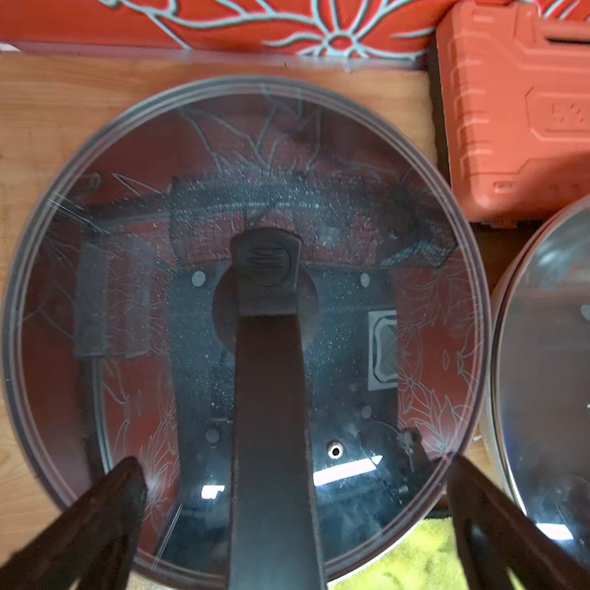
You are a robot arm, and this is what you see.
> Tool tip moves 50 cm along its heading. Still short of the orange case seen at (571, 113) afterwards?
nope
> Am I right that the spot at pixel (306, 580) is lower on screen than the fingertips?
yep
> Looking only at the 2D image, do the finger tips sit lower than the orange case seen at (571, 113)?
yep
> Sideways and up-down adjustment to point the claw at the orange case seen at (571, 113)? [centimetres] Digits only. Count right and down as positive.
[25.0, -8.3]
